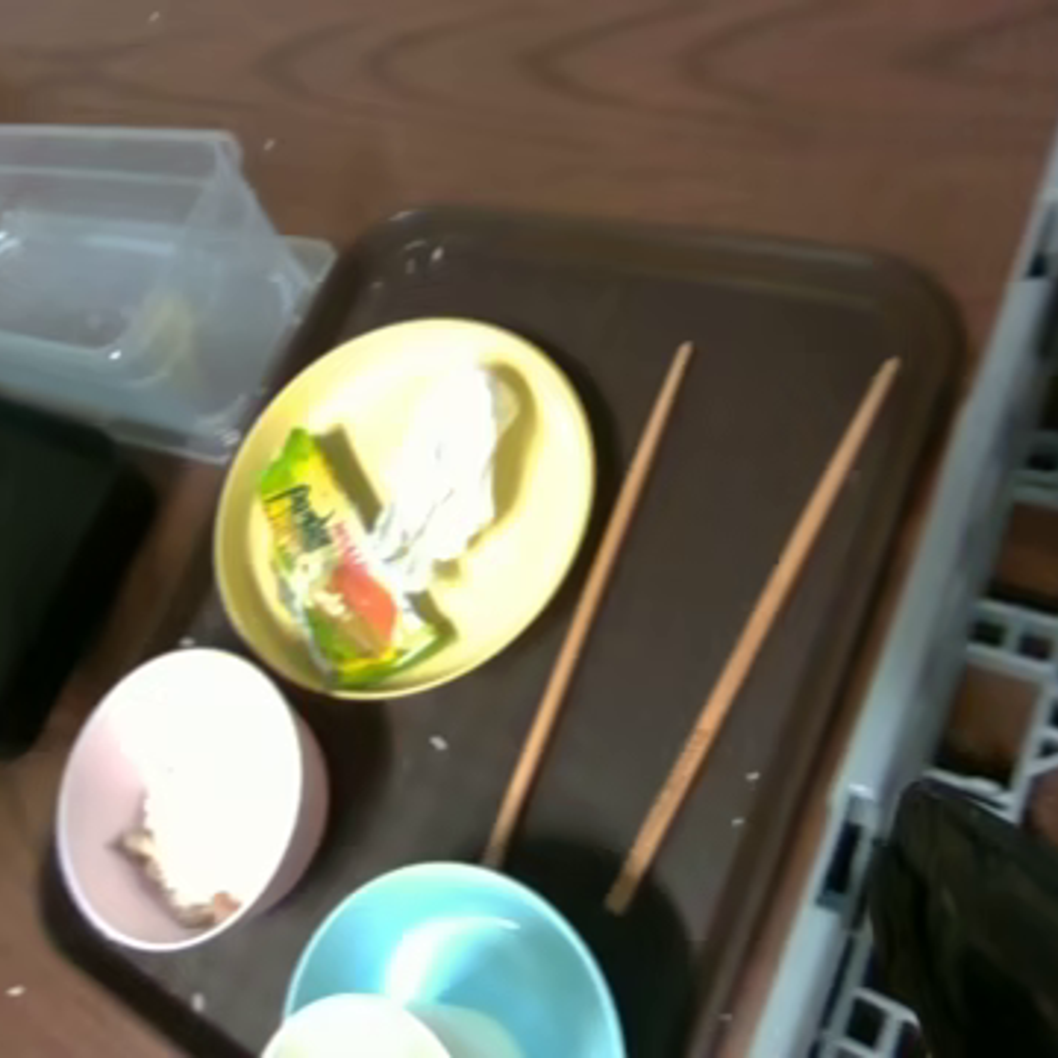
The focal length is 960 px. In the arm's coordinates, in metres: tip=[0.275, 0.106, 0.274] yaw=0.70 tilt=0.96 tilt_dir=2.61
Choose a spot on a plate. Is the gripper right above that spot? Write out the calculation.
Plate: pixel (321, 415)
Spot straight below the gripper: (746, 956)
Offset right in the picture ≈ -0.168 m
Offset up in the picture ≈ 0.252 m
Picture right, in the arm's axes = (cos(yaw), sin(yaw)) = (cos(0.70), sin(0.70)) = (0.765, 0.644)
Picture up, in the arm's axes = (-sin(yaw), cos(yaw)) = (-0.644, 0.765)
Move = offset right * picture right + offset up * picture up = -0.168 * (0.765, 0.644) + 0.252 * (-0.644, 0.765) = (-0.291, 0.085) m
Goal = tip + move = (0.275, 0.106) + (-0.291, 0.085) = (-0.016, 0.191) m
Length of the move = sqrt((-0.291)^2 + 0.085^2) = 0.303 m
Lined up (within 0.02 m)? 0.303 >= 0.02, so no
